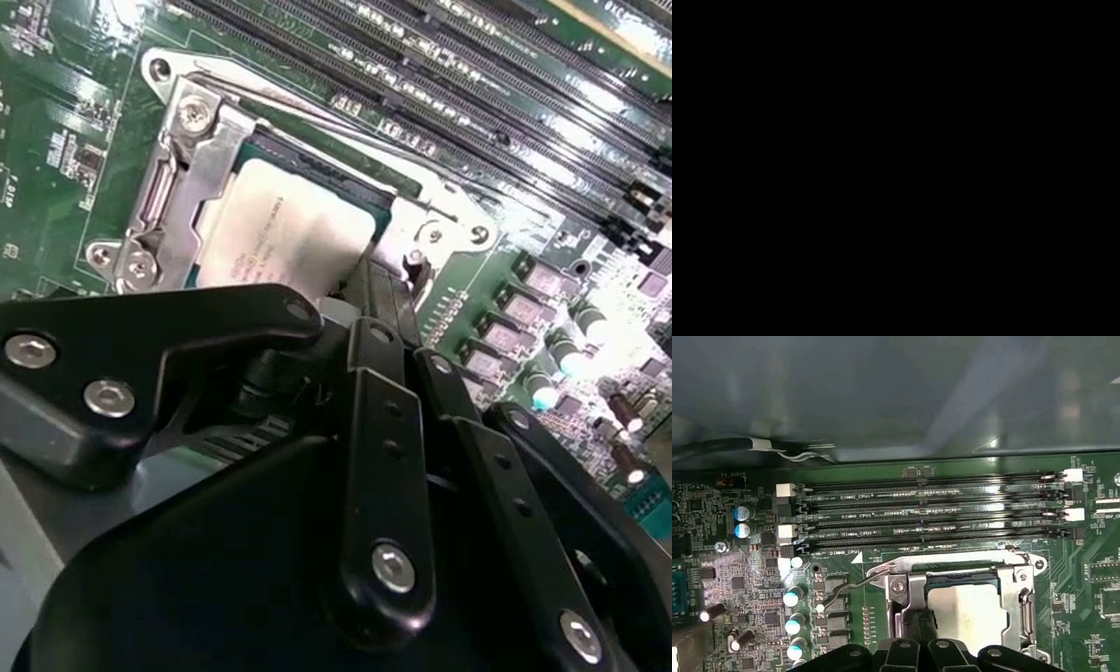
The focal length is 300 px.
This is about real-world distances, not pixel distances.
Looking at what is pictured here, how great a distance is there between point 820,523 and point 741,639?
0.074 metres

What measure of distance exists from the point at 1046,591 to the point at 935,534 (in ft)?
0.244

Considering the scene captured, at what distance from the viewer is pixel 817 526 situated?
164 millimetres

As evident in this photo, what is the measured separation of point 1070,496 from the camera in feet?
0.513

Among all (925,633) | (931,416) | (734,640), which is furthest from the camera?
(734,640)

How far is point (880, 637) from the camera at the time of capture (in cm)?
16.8

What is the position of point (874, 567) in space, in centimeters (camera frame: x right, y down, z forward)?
(-1.2, 3.6, 16.8)

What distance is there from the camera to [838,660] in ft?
0.305

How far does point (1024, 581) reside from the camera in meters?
0.166

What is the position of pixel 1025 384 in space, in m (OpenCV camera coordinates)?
(0.031, -0.029, 0.072)

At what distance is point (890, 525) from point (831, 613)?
59mm

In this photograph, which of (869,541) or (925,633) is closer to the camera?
(925,633)

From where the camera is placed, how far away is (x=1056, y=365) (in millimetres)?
62

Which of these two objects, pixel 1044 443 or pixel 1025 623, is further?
pixel 1025 623

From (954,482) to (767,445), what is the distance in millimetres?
97

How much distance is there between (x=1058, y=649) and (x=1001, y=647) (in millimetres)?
96

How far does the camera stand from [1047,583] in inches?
6.80

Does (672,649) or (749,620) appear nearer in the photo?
(672,649)

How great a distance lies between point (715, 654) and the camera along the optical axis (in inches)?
6.51

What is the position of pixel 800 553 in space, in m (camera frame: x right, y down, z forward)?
(-0.049, 0.025, 0.152)

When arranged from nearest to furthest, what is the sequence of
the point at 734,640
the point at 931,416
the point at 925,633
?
the point at 931,416
the point at 925,633
the point at 734,640

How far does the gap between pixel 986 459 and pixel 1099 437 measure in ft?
0.177

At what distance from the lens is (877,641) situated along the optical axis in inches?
6.63
